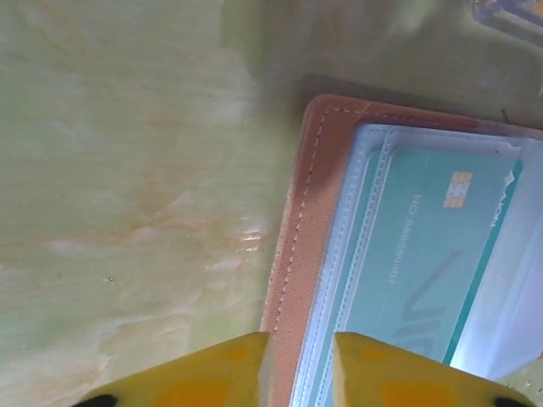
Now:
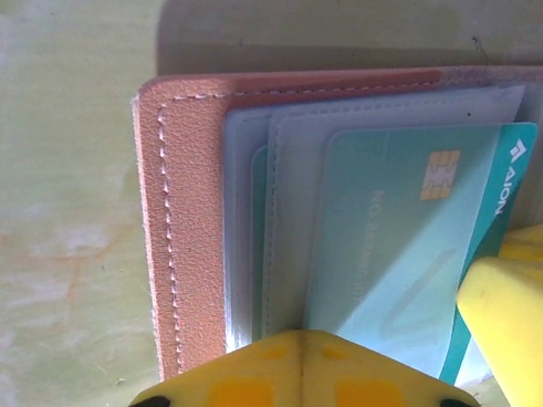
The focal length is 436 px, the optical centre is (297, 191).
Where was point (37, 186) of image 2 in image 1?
[242, 188]
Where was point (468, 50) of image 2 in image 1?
[498, 118]
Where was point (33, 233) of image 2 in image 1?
[231, 220]
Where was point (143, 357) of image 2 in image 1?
[269, 322]
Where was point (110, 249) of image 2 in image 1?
[270, 236]
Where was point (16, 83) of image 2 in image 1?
[249, 121]
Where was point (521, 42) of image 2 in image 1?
[530, 114]
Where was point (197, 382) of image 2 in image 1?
on the gripper
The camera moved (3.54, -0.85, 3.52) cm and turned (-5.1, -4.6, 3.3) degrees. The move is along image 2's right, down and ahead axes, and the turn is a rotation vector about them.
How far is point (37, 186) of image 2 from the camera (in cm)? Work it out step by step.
Match in image 1: (242, 188)
Lens distortion: small
With the camera's turn undone = (242, 188) rotated by (5.1, 4.6, -3.3) degrees = (276, 151)
Shift in x = 276 - 37 = 239 px
Pixels from centre = 276 - 297 = -21 px
Depth = (focal length · move right - pixels from centre · move ahead) / shift = (436 · 3.54 - (-21) · 3.52) / 239 = (1543.44 - (-73.92)) / 239 = 1617.36 / 239 = 6.8 cm
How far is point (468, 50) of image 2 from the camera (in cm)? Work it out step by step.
Match in image 1: (498, 118)
Lens distortion: small
With the camera's turn undone = (498, 118) rotated by (5.1, 4.6, -3.3) degrees = (541, 60)
Shift in x = 541 - 468 = 73 px
Pixels from centre = 541 - 297 = 244 px
Depth = (focal length · move right - pixels from centre · move ahead) / shift = (436 · 3.54 - 244 · 3.52) / 73 = (1543.44 - 858.88) / 73 = 684.56 / 73 = 9.4 cm
